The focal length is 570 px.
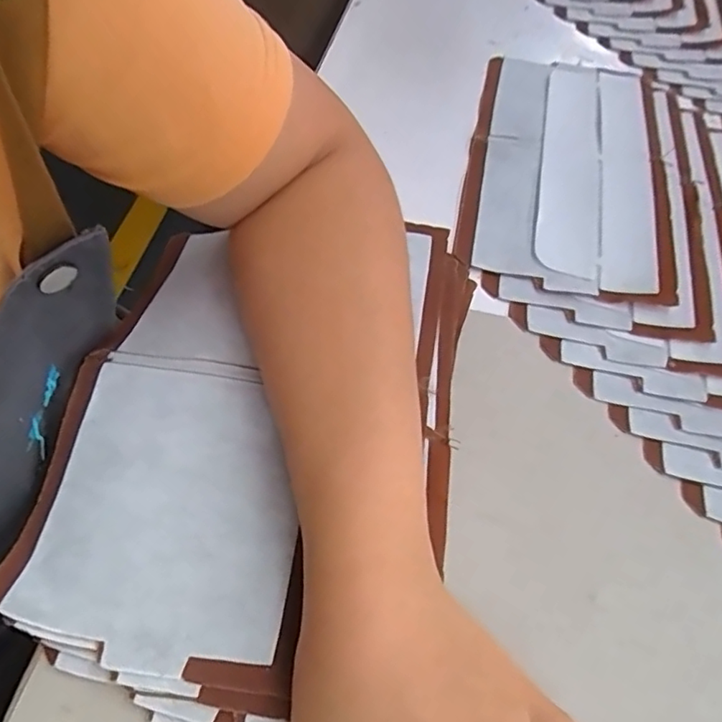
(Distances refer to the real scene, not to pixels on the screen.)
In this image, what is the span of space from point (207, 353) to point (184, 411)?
1.28 inches

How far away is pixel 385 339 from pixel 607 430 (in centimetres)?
12.7

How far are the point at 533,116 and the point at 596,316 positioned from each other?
0.19 m

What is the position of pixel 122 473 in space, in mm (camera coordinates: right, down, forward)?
(-104, 49, 247)

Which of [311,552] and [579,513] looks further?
[579,513]

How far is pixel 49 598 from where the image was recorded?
0.22 m

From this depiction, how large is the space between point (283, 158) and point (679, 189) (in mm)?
258

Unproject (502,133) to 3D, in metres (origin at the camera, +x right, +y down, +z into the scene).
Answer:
(0.101, -0.163, 0.406)

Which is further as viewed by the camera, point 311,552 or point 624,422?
point 624,422

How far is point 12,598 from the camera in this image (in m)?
0.22

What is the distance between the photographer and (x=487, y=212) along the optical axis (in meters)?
0.37

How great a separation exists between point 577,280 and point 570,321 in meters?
0.03

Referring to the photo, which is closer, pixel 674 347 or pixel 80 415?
pixel 80 415

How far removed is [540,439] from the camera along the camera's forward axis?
286 millimetres

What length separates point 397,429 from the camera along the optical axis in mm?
228

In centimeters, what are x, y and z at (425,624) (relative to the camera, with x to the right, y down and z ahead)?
(2.2, 9.1, 19.5)

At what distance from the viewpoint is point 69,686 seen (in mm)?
212

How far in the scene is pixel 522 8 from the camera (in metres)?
0.51

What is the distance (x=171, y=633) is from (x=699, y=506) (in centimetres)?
23.8

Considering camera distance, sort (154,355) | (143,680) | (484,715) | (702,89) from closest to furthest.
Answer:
1. (484,715)
2. (143,680)
3. (154,355)
4. (702,89)

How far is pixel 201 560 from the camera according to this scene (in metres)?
0.23

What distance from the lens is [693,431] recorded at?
0.28m

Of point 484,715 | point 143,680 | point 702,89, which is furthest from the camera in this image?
point 702,89
